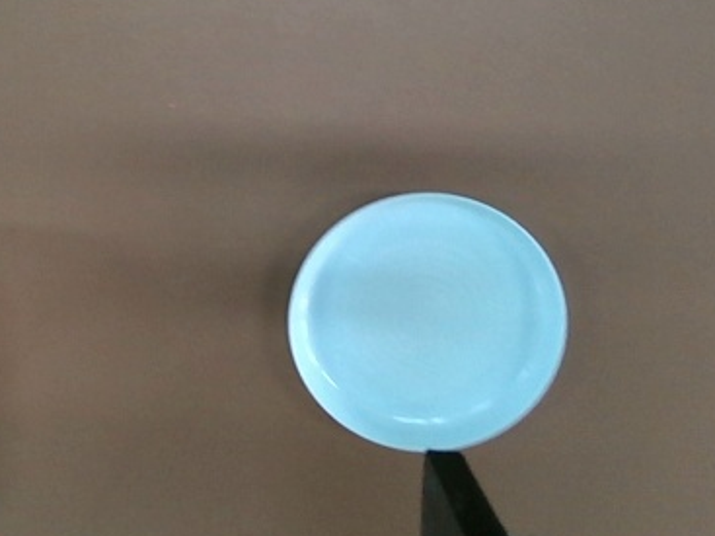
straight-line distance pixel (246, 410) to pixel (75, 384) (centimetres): 12.9
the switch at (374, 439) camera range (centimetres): Not in view
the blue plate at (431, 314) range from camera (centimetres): 53.4
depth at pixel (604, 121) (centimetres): 50.6
